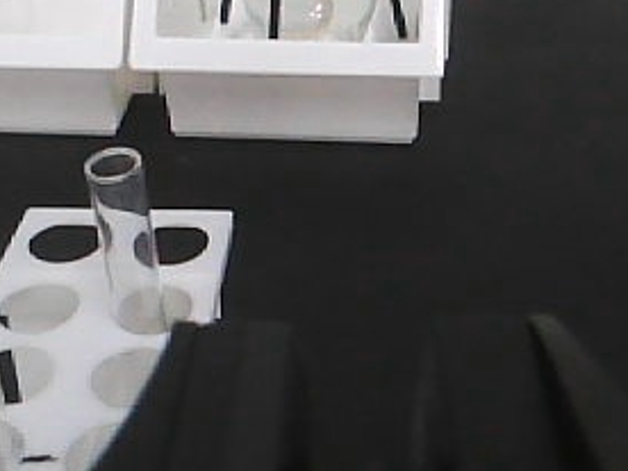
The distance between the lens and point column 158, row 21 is 0.555 meters.
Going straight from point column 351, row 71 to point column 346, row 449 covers 0.192 meters.
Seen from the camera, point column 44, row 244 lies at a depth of 0.371 meters.
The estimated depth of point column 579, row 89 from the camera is 0.630 meters.
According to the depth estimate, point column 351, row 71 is 0.536 meters from the camera.
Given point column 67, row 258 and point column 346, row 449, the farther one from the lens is point column 346, row 449.
